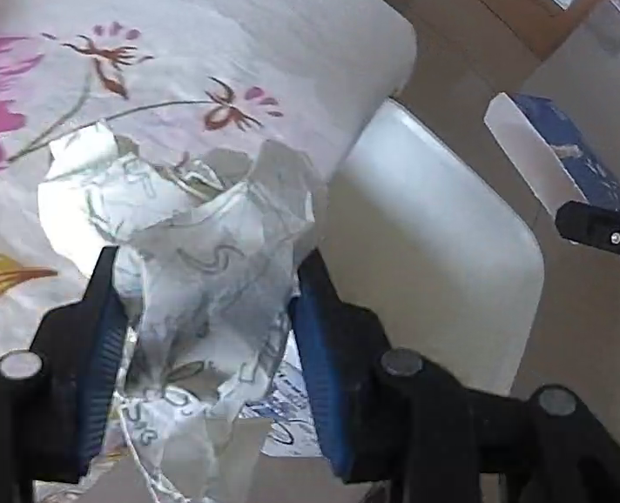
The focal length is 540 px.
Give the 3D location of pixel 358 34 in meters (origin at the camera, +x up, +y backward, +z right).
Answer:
(0.151, -0.358, 0.038)

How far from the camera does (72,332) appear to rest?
0.087m

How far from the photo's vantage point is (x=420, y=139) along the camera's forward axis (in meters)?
0.425

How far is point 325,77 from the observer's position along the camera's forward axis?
0.319 metres

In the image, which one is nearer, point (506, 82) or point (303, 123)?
point (303, 123)

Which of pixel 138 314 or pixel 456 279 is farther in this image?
pixel 456 279

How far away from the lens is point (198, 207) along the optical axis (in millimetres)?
108

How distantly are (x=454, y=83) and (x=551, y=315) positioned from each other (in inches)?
18.26

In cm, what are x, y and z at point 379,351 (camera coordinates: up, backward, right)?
(-1.8, -9.3, 1.2)

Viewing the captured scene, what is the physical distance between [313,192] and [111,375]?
2.38 inches

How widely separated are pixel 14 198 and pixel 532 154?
24.7 cm

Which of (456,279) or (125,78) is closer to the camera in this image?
(125,78)

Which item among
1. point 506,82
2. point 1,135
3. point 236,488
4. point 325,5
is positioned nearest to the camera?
point 236,488

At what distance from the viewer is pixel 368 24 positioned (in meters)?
0.371

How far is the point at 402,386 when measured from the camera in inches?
3.27

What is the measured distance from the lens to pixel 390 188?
1.541ft

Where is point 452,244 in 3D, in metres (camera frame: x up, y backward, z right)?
(0.003, -0.472, 0.128)

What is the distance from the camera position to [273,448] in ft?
1.594

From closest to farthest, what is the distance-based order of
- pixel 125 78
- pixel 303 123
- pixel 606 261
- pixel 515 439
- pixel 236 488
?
pixel 515 439
pixel 236 488
pixel 125 78
pixel 303 123
pixel 606 261

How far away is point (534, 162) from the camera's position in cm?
25.8

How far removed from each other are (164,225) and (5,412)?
0.050 metres

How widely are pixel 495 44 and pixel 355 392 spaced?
1.233 meters

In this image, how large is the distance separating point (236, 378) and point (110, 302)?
3.3cm
